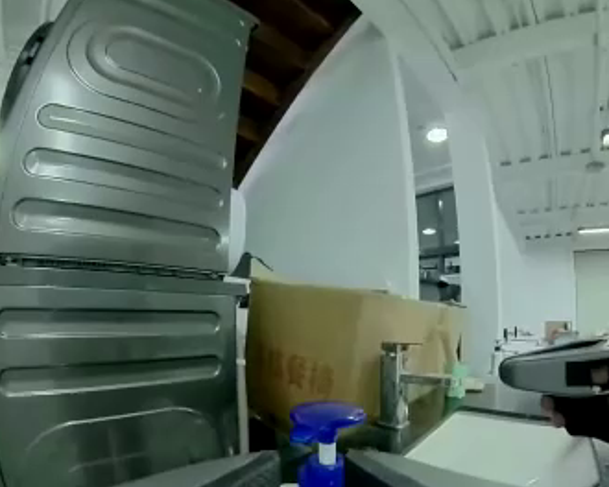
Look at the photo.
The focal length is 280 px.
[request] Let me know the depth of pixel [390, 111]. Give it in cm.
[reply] 138 cm
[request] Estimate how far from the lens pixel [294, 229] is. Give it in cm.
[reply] 170 cm
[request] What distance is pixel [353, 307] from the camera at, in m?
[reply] 0.61 m
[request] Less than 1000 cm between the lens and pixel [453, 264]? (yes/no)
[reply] yes
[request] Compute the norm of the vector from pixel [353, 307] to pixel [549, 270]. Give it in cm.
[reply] 556 cm
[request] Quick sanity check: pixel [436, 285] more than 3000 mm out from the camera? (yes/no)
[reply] no
